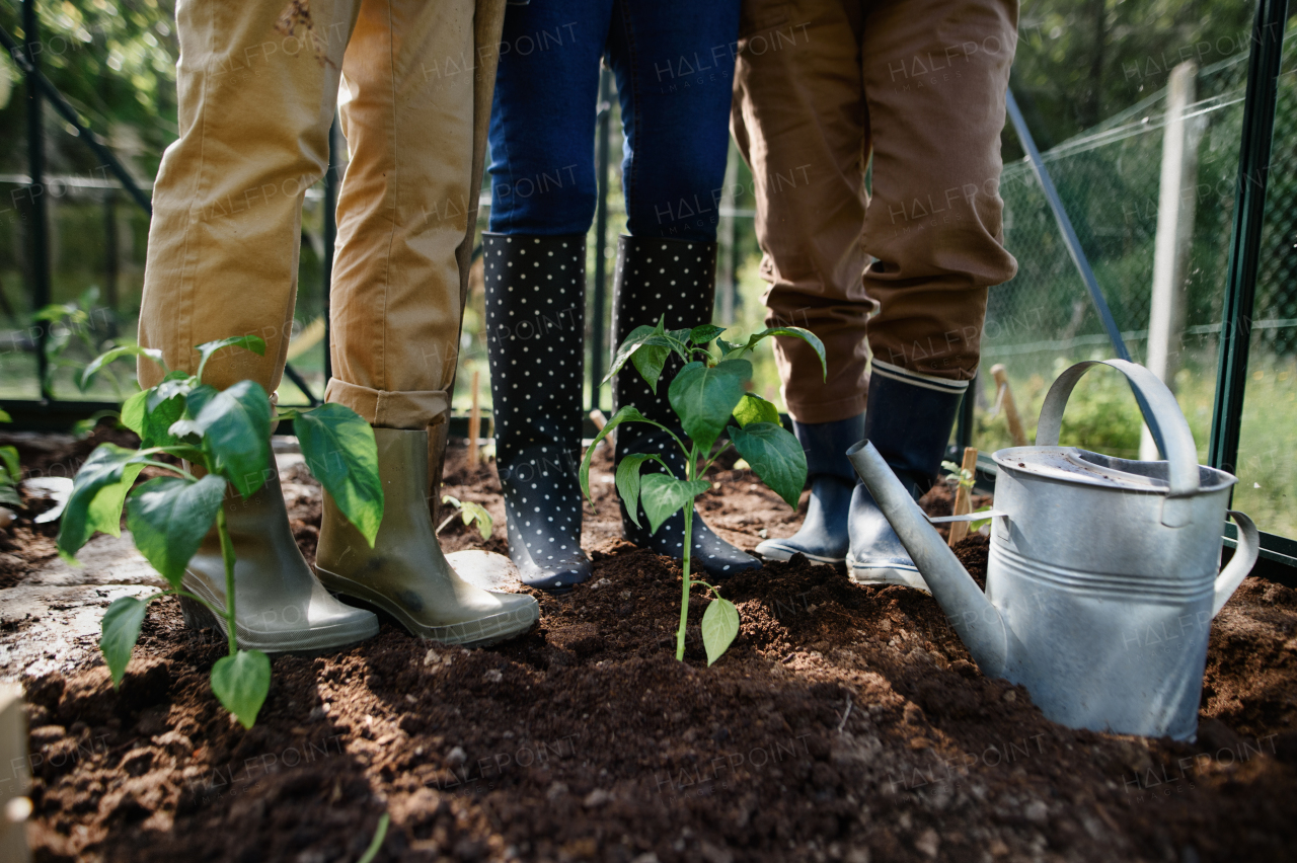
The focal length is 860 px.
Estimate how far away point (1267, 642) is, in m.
0.794
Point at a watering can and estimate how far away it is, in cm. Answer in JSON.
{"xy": [1088, 569], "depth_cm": 68.7}
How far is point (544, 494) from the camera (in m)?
1.053
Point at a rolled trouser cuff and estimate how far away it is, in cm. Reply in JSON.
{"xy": [390, 404], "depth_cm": 81.1}
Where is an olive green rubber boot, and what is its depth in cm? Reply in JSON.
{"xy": [413, 559], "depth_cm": 81.6}
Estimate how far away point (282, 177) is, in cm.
73.0
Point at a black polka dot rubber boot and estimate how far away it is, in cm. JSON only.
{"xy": [537, 399], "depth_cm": 105.1}
